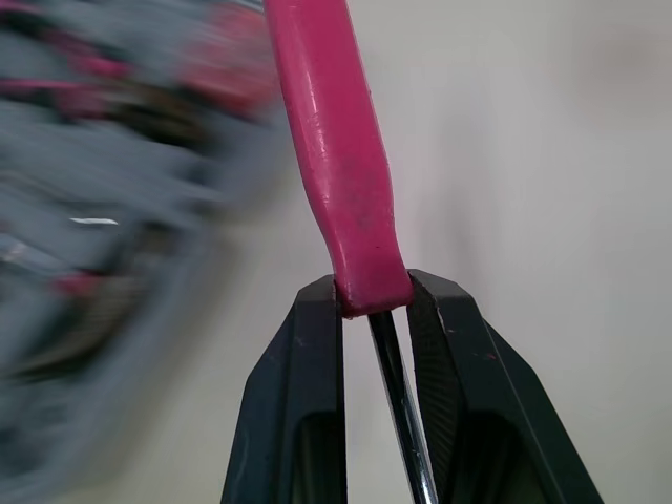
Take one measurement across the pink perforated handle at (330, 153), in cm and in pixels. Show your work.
Actual size ≈ 2.0 cm
Edge pixels: (298, 161), (381, 142)
Apparent size = √((381 - 298)² + (161 - 142)²) = 85 px
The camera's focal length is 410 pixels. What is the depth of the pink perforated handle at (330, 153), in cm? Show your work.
Depth = focal length · actual size / apparent size = 410 · 2.0 / 85 = 9.6 cm
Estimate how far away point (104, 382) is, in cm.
15.3
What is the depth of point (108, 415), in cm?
15.0
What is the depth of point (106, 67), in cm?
20.0
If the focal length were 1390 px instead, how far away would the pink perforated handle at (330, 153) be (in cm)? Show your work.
Depth = focal length · actual size / apparent size = 1390 · 2.0 / 85 = 32.7 cm
